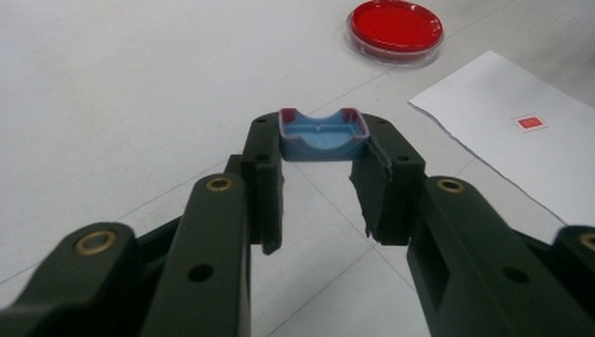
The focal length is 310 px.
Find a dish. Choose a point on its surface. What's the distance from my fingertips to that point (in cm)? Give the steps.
Where the fingertips would meet: pixel (311, 155), depth ≈ 10.8 cm
Dish: pixel (397, 28), depth ≈ 25.1 cm
Ahead = object depth − fingertip depth = 25.1 − 10.8 = 14.3 cm
Right of the fingertips ≈ 7.8 cm
Down from the fingertips ≈ -11.1 cm
Straight-line distance = √(ahead² + right² + down²) = √(14.3² + 7.8² + (-11.1)²) = 19.7 cm
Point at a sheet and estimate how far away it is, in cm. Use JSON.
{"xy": [505, 132], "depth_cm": 20.1}
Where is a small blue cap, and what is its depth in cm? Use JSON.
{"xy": [323, 134], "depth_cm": 8.3}
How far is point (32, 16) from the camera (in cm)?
27.0
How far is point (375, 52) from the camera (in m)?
0.237
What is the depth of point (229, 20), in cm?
27.5
